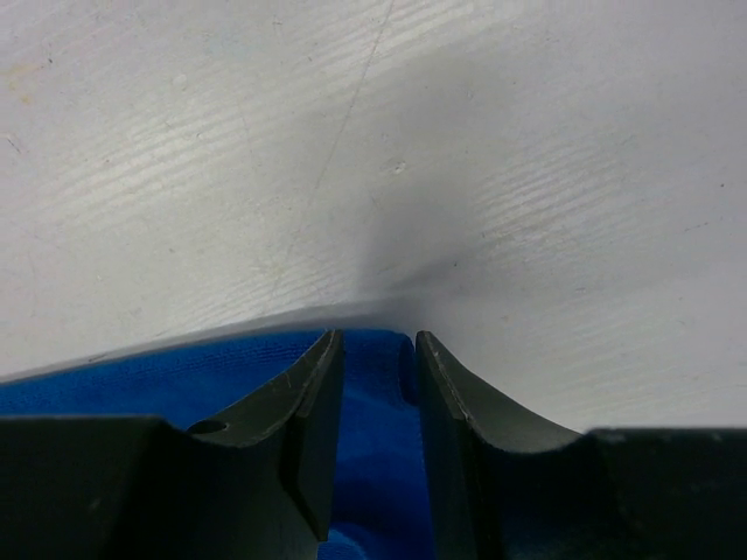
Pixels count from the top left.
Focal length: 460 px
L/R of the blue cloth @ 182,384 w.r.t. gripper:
Left
